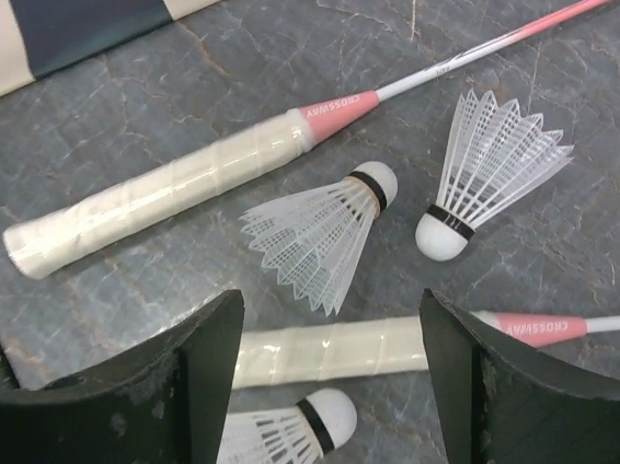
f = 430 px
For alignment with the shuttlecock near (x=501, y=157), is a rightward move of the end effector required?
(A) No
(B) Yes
B
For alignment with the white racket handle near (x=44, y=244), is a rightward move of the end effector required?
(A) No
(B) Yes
A
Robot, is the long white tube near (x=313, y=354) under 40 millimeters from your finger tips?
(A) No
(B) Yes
A
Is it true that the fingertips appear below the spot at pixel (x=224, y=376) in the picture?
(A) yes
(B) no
B
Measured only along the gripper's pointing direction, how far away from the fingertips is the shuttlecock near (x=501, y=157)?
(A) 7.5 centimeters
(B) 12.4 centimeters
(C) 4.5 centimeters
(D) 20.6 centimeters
A
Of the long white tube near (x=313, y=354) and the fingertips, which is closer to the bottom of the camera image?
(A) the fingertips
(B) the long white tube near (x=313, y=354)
B
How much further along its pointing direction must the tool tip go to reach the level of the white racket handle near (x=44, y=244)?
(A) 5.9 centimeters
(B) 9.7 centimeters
A
